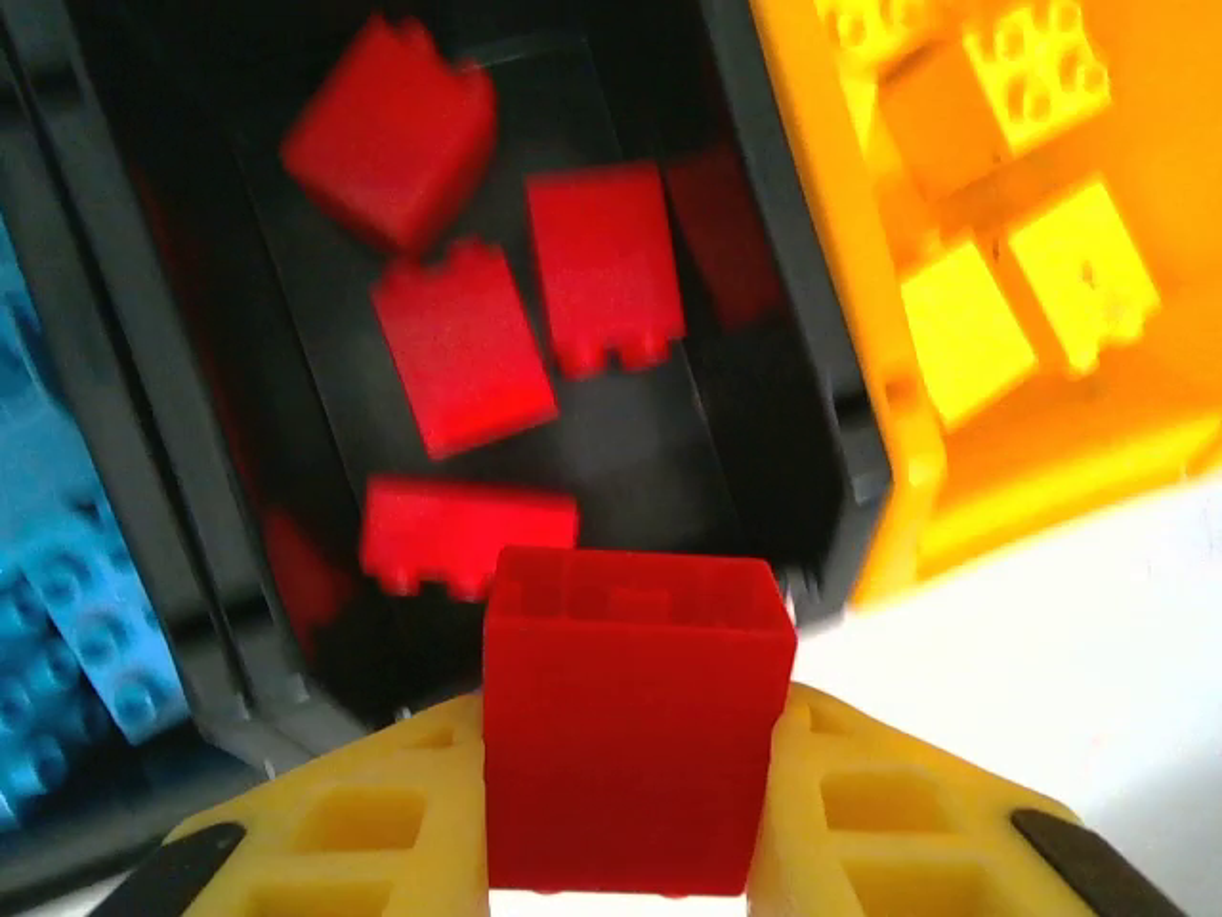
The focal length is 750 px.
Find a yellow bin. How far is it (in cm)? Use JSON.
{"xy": [1079, 392], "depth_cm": 21.2}
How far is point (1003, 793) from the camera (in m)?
0.066
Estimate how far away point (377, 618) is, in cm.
18.4
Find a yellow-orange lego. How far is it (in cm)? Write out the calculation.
Location: (974, 352)
Endpoints: (923, 266), (995, 398)
Span in the image = sqrt((995 - 923)**2 + (398 - 266)**2) = 150 px
Physical span ~ 3.8 cm
Depth = focal length * physical span / span in the image = 750 * 3.8 / 150 = 19.0 cm
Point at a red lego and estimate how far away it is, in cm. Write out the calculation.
Location: (638, 667)
Endpoints: (486, 718), (772, 727)
Span in the image = sqrt((772 - 486)**2 + (727 - 718)**2) = 286 px
Physical span ~ 2.8 cm
Depth = focal length * physical span / span in the image = 750 * 2.8 / 286 = 7.3 cm
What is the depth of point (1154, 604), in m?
0.237
